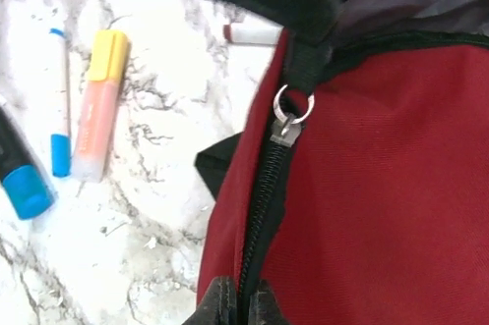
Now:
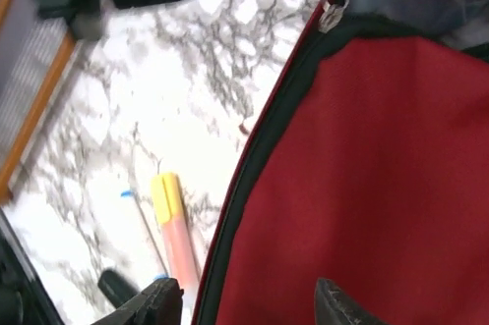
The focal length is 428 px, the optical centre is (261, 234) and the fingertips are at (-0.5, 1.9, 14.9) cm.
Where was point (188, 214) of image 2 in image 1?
[124, 87]
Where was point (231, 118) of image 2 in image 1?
[217, 16]
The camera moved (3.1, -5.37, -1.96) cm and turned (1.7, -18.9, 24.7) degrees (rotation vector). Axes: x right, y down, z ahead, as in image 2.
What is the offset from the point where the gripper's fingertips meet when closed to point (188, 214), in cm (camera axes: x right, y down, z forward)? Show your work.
Match in image 1: (124, 87)
Lens distortion: small
Corrected for the turn = (124, 87) rotated by (-1.7, 18.9, -24.7) degrees = (224, 146)
Shift in y = 146 − 214 = -68 px
Pixels from centre = 146 − 234 = -88 px
Depth = (focal length × move down − pixels from centre × move ahead) / shift = (428 × (-5.37) − (-88) × (-1.96)) / (-68) = (-2298.36 − 172.48) / (-68) = -2470.84 / (-68) = 36.3 cm
Right of the camera = (x − centre x) × depth / focal length = (188 − 261) × 36.3 / 428 = -6.2 cm
Down from the camera = (y − centre y) × depth / focal length = (214 − 234) × 36.3 / 428 = -1.7 cm
From the fingertips = (right, down, depth) − fingertips = (-6.2, -1.7, 36.3) − (-0.5, 1.9, 14.9) = (-5.7, -3.6, 21.4) cm
Between the fingers? no
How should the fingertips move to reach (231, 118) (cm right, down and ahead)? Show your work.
Match in image 1: (217, 16)
Lens distortion: small
Corrected for the turn = (217, 16) rotated by (-1.7, 18.9, -24.7) degrees = (272, 42)
Shift in y = 42 − 118 = -76 px
Pixels from centre = 42 − 234 = -192 px
Depth = (focal length × move down − pixels from centre × move ahead) / shift = (428 × (-5.37) − (-192) × (-1.96)) / (-76) = (-2298.36 − 376.32) / (-76) = -2674.68 / (-76) = 35.2 cm
Right of the camera = (x − centre x) × depth / focal length = (231 − 261) × 35.2 / 428 = -2.5 cm
Down from the camera = (y − centre y) × depth / focal length = (118 − 234) × 35.2 / 428 = -9.5 cm
From the fingertips = (right, down, depth) − fingertips = (-2.5, -9.5, 35.2) − (-0.5, 1.9, 14.9) = (-2.0, -11.4, 20.3) cm
Between the fingers? no
